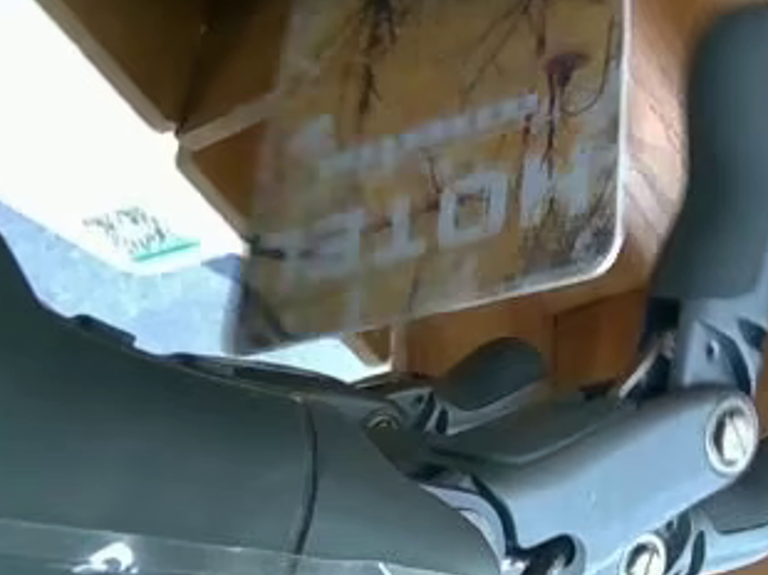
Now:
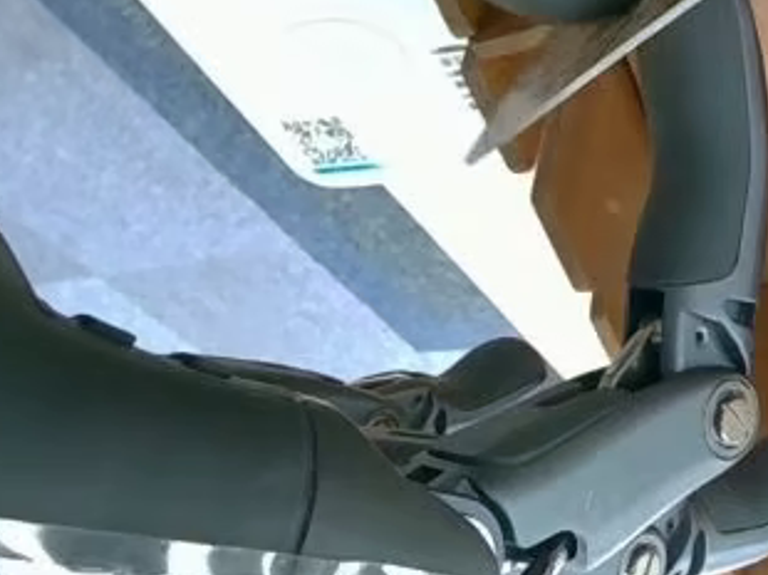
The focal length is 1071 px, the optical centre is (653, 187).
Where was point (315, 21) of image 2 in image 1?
[61, 112]
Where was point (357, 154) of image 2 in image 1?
[170, 237]
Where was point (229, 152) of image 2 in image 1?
hidden
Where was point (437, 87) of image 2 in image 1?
hidden
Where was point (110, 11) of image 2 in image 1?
out of view
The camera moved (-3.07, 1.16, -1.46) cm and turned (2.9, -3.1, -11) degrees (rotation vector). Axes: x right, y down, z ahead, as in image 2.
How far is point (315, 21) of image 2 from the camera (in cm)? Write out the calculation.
In image 1: (61, 112)
Lens distortion: small
Corrected for the turn = (61, 112) rotated by (-2.9, 3.1, 11) degrees = (156, 65)
Parallax in x = 156 - 315 = -159 px
Pixels from centre = 156 - 653 = -497 px
Depth = (focal length × move right - pixels from centre × move ahead) / parallax = (1071 × (-3.07) - (-497) × (-1.46)) / (-159) = (-3287.97 - 725.62) / (-159) = -4013.59 / (-159) = 25.2 cm
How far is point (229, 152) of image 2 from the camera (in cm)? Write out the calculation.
In image 1: hidden, so can't triangulate
Depth ≈ 156.0 cm
